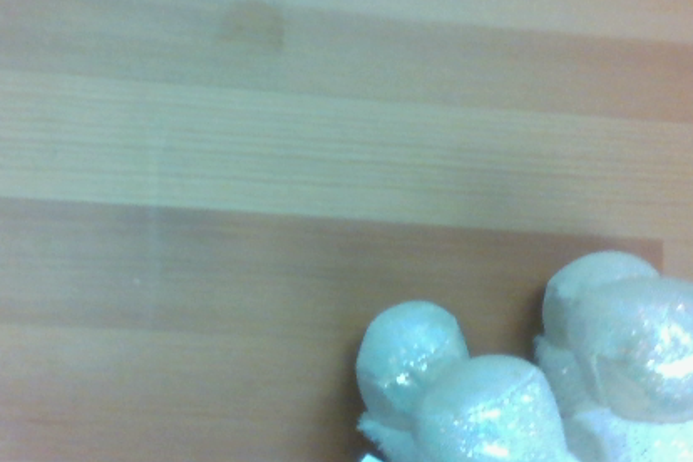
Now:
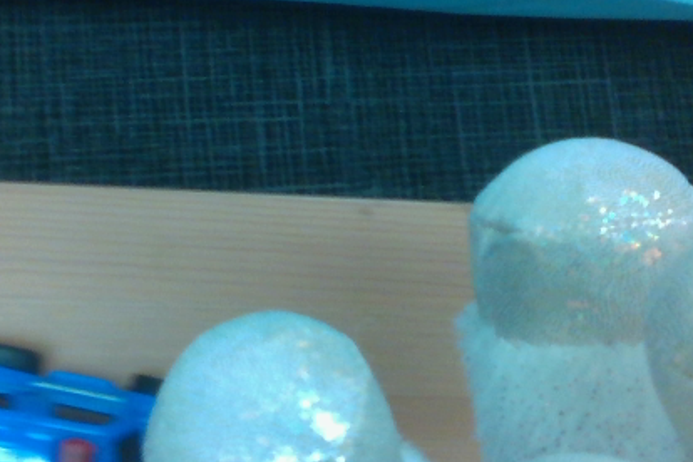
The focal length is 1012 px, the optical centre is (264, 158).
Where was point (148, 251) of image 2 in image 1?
out of view
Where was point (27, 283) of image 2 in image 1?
out of view
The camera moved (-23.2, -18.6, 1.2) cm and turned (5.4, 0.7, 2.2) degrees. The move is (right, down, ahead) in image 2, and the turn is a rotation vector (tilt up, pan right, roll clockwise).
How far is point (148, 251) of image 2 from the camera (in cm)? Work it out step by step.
In image 1: out of view, so can't triangulate
Estimated depth ≈ 35.6 cm
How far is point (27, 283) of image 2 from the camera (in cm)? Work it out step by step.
In image 1: out of view, so can't triangulate
Estimated depth ≈ 34.7 cm
